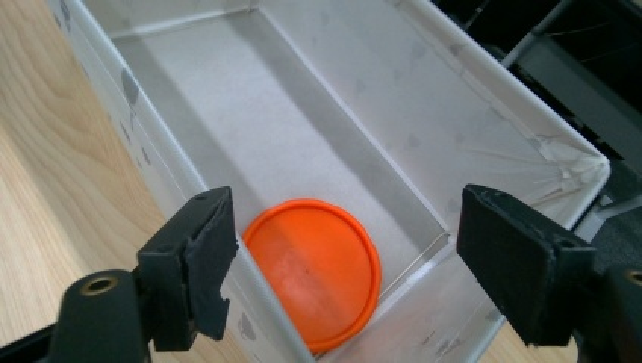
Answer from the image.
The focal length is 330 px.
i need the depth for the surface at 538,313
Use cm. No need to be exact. That's 7 cm.
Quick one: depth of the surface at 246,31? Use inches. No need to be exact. Depth: 19 in.
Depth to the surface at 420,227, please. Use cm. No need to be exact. Close to 40 cm.
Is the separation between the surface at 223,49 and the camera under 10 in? No
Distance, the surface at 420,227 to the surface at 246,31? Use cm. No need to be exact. About 37 cm apart.
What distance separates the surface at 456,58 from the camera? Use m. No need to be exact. Somewhere near 0.31 m.
